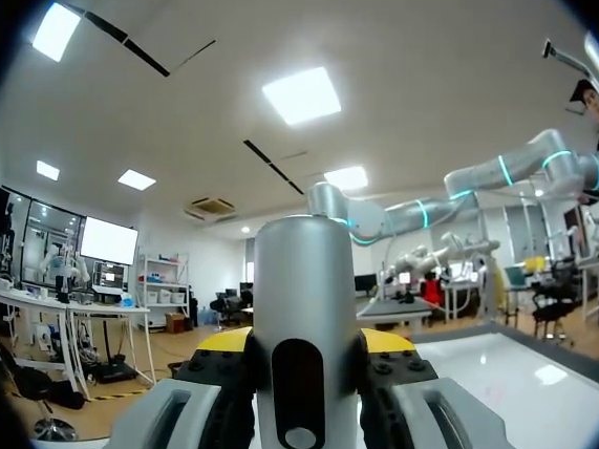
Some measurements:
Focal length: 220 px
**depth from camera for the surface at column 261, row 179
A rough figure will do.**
345 cm

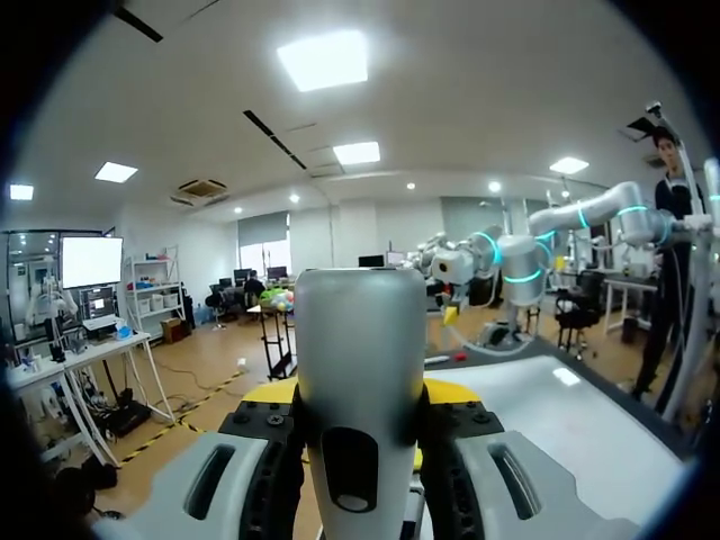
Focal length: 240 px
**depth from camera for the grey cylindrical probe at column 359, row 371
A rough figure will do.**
7 cm

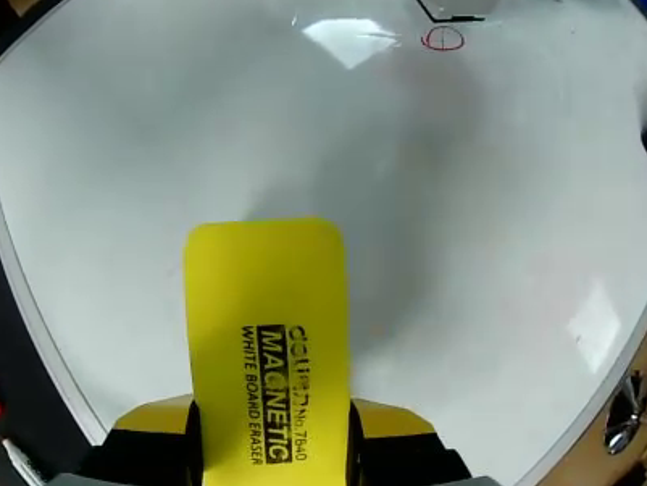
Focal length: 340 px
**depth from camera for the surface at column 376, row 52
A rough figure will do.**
20 cm

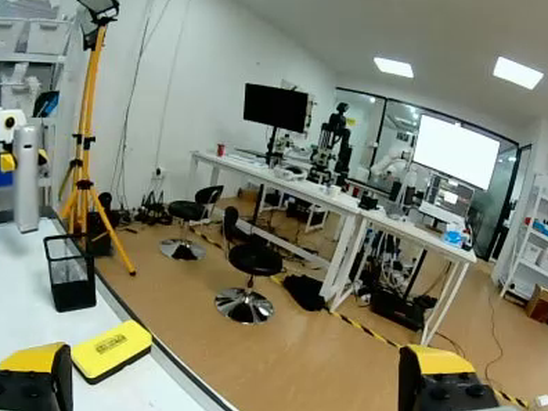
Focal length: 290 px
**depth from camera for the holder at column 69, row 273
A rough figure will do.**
34 cm

